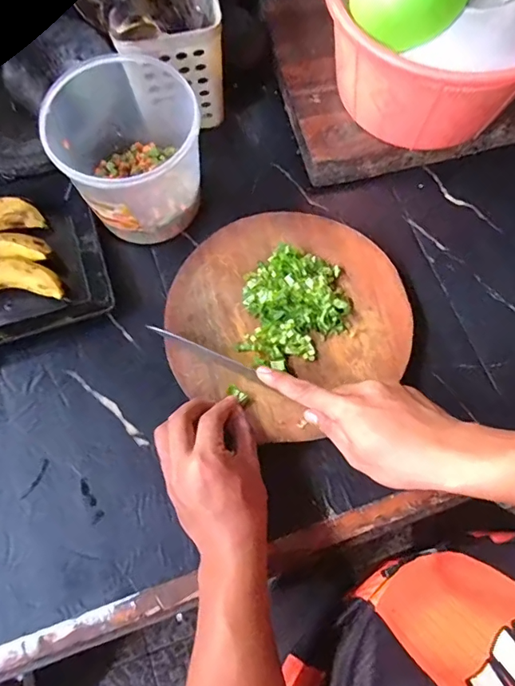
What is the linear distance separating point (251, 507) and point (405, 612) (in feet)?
0.459

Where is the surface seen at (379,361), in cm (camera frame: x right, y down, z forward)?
(12.8, 1.9, 49.4)

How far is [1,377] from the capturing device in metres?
0.509

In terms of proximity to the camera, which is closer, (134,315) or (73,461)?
(73,461)

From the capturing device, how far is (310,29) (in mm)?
611

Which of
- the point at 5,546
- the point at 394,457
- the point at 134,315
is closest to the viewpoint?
the point at 394,457

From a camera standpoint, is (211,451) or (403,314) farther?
(403,314)

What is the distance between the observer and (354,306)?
20.30 inches

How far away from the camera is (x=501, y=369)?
506mm

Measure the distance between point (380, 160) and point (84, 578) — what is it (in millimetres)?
549

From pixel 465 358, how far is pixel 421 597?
26.9 centimetres

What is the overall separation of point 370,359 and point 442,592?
0.234 metres

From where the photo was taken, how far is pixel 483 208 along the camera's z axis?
56.6 cm

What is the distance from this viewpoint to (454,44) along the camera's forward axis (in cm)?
43.6

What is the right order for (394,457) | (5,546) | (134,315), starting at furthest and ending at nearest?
(134,315) > (5,546) > (394,457)

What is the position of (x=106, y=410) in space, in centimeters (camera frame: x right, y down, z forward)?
(-15.8, 7.0, 49.4)

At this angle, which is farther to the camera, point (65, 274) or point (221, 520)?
point (65, 274)

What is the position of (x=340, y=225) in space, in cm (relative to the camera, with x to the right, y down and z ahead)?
(9.5, -13.4, 54.0)

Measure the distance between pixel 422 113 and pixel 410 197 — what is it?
3.94 inches

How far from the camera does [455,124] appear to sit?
0.506 m

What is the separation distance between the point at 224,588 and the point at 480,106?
507 millimetres

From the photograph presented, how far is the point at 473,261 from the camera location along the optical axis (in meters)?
0.544

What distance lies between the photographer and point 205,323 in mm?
508
